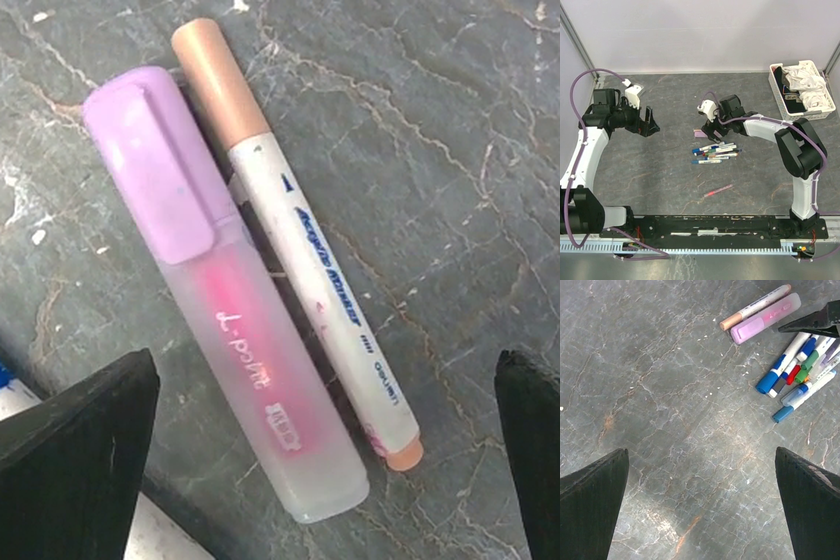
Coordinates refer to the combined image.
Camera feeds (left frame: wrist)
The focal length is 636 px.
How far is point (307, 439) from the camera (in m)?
0.156
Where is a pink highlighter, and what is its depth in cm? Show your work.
Pixel: (227, 334)
Opposite edges: (117, 77), (336, 514)
Span in pixels = sqrt((336 - 117)**2 + (514 - 77)**2) = 489 px
Actual span ~ 11.8 cm
Depth = focal length * actual span / span in pixels = 636 * 11.8 / 489 = 15.3 cm
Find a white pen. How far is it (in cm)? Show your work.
Pixel: (323, 290)
Opposite edges: (189, 24), (412, 467)
Span in pixels = sqrt((412 - 189)**2 + (467 - 24)**2) = 496 px
Actual span ~ 12.4 cm
Depth = focal length * actual span / span in pixels = 636 * 12.4 / 496 = 15.9 cm
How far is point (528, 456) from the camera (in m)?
0.126
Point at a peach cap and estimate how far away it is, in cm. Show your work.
Pixel: (216, 63)
Opposite edges: (187, 24), (245, 138)
Span in pixels = sqrt((245 - 187)**2 + (138 - 24)**2) = 128 px
Actual span ~ 3.0 cm
Depth = focal length * actual span / span in pixels = 636 * 3.0 / 128 = 14.9 cm
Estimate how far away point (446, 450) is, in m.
0.175
